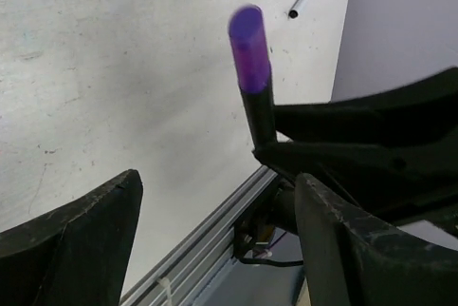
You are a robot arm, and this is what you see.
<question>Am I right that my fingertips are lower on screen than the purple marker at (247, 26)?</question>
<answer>yes</answer>
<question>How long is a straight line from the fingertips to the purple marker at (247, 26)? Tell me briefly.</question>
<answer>approx 6.7 centimeters</answer>
